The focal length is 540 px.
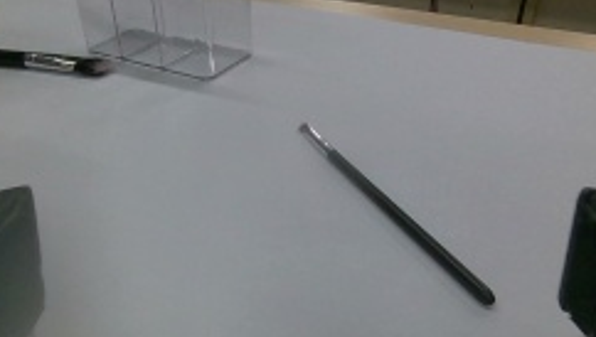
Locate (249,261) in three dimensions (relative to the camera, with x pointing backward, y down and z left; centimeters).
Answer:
(-22.2, 3.9, 2.0)

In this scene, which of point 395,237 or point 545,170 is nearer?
point 395,237

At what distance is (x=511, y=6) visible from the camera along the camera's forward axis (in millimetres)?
1451

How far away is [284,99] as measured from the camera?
13.50 inches

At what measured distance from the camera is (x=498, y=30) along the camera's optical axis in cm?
50.3

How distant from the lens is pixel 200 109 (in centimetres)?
33.4

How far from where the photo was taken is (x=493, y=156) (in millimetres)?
287

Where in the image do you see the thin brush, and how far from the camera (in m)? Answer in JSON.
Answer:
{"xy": [395, 212], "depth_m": 0.242}

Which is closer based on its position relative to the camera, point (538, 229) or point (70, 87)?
point (538, 229)

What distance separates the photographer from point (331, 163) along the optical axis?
0.927ft

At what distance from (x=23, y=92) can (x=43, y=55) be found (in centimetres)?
3.9

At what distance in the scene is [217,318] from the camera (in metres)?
0.197

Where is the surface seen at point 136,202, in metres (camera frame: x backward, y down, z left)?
(-0.255, 0.017, 0.079)

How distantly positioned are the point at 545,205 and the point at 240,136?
15.9 cm

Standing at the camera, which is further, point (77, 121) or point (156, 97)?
point (156, 97)

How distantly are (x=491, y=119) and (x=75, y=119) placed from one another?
251mm

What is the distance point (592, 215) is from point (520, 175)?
0.197 metres

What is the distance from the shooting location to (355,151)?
29.3 centimetres
